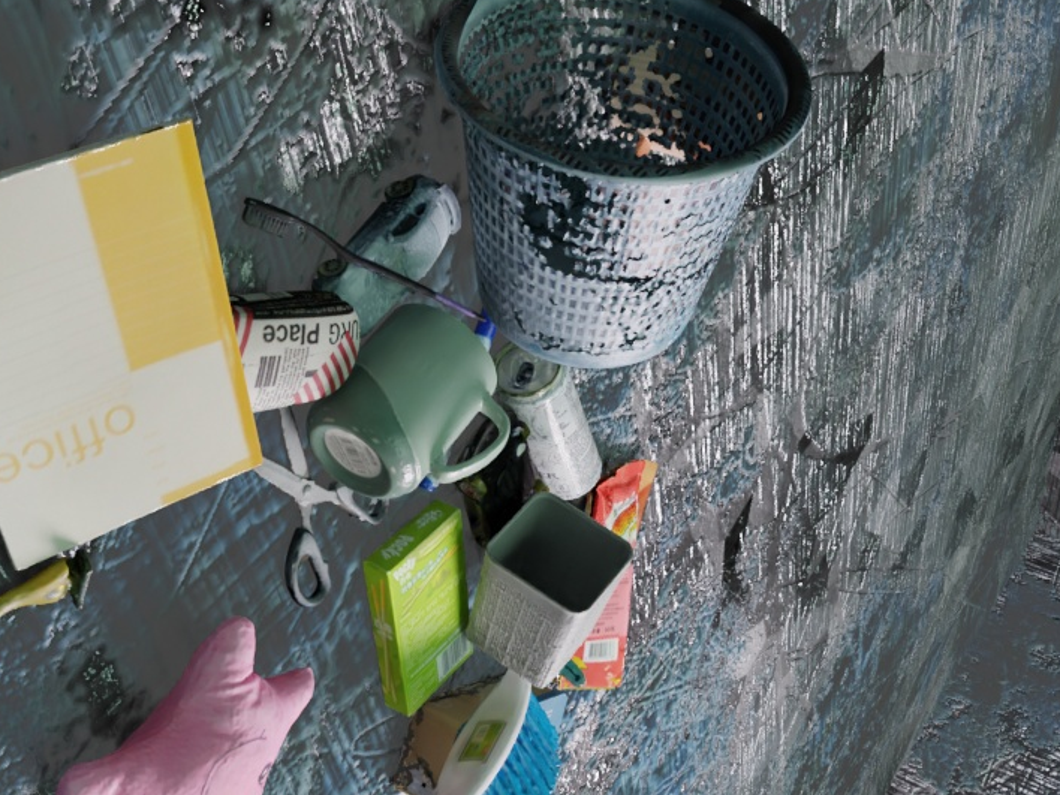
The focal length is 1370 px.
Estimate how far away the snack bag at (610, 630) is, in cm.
126.1
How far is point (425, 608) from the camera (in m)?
1.030
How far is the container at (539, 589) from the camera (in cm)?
105.7
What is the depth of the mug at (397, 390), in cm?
86.2
